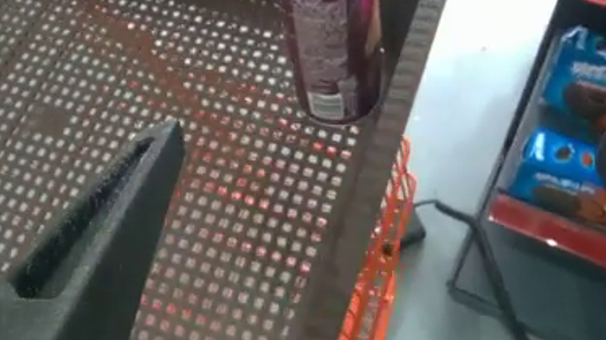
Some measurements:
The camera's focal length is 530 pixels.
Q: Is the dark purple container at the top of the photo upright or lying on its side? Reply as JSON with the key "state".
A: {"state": "upright"}
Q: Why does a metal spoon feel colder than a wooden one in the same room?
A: Metal conducts heat away from your hand faster than wood does, so it feels colder even at the same temperature.
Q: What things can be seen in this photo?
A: In view are a dark purple container with a barcode, a brown perforated surface, a dark gripper finger, an orange wire basket or rack, a black cable and some blue packages on a shelf.
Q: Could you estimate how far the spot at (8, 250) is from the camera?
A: Looking through the camera, the spot at (8, 250) is about 40.3 cm away.
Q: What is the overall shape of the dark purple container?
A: It is shaped like a cylinder.
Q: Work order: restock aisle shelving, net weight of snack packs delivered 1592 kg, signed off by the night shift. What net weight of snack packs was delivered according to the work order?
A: 1592 kg
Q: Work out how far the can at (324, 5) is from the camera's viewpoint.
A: The can at (324, 5) sits 27.0 cm from the camera.
